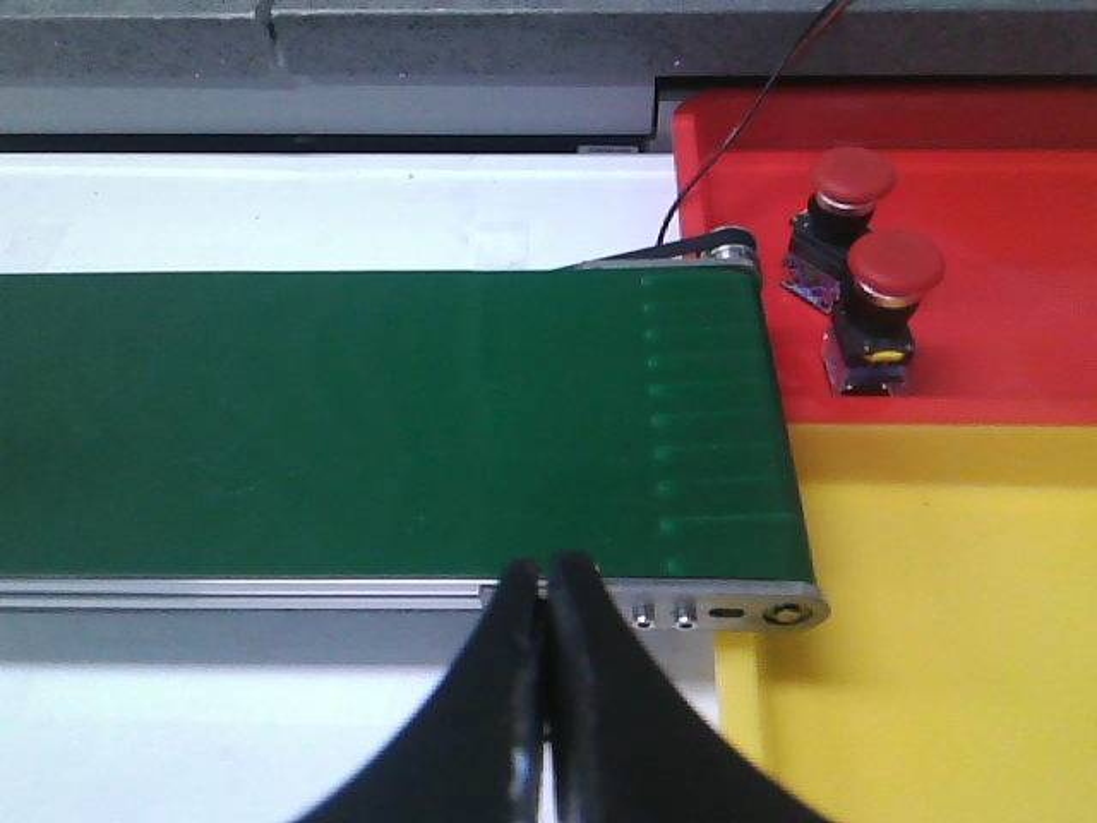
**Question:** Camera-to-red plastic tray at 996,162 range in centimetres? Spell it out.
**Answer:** fifty-two centimetres

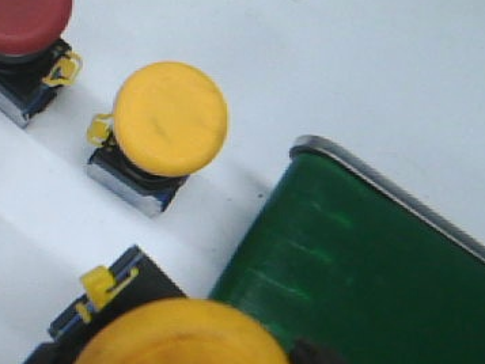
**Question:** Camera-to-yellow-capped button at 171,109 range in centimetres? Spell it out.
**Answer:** twenty-two centimetres

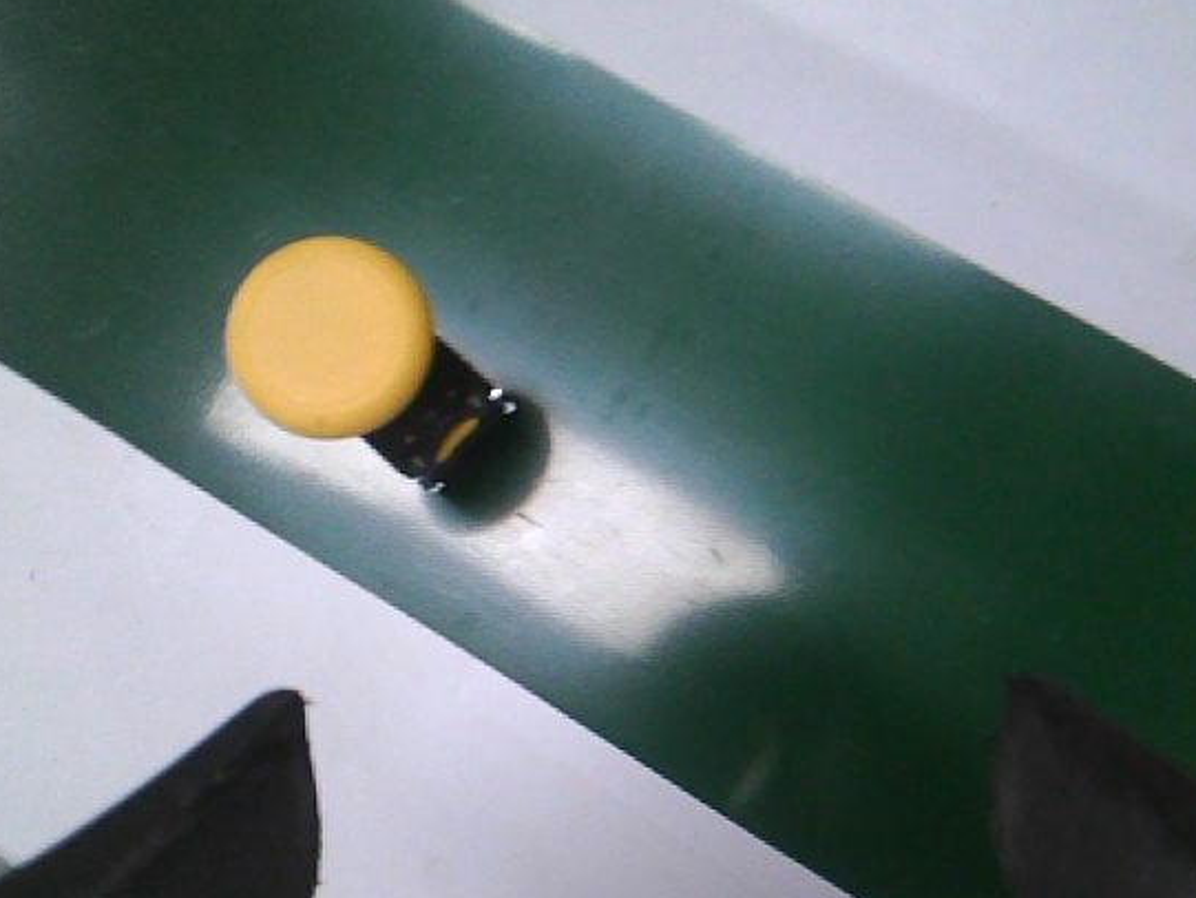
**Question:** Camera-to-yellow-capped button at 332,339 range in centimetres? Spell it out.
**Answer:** seventeen centimetres

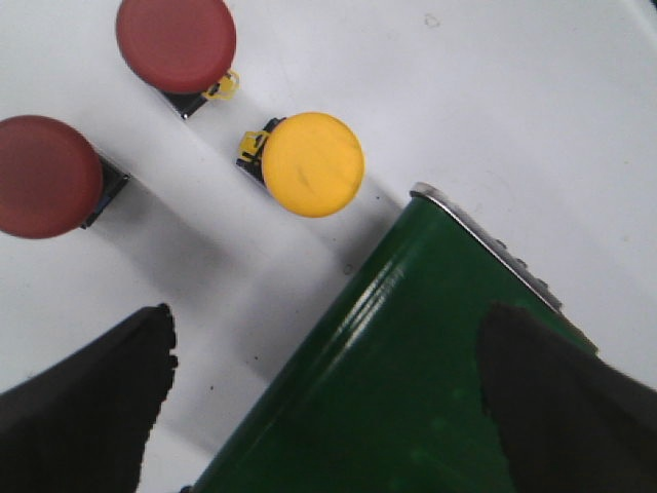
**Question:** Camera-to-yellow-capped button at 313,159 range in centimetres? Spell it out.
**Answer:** eighteen centimetres

